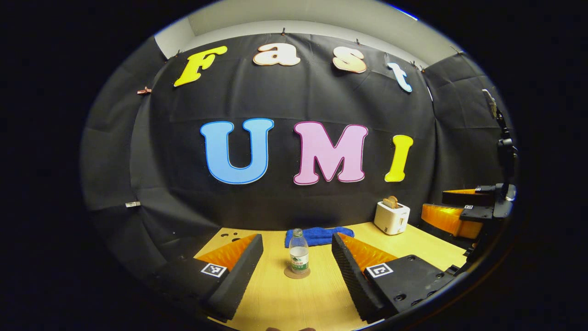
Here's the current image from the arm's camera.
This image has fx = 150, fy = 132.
| the folded blue towel depth estimate | 68 centimetres. |
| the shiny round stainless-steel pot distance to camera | Not in this picture. |
| closer to viewer the spot at pixel column 292, row 274 vs the spot at pixel column 212, row 162 | The spot at pixel column 292, row 274. |
